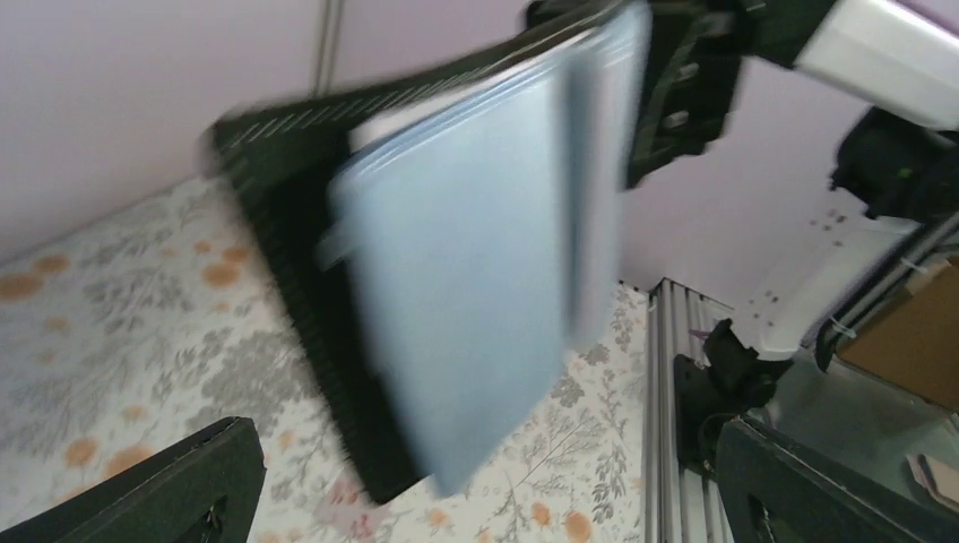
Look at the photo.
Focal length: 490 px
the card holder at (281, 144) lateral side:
left
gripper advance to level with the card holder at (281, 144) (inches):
0.4
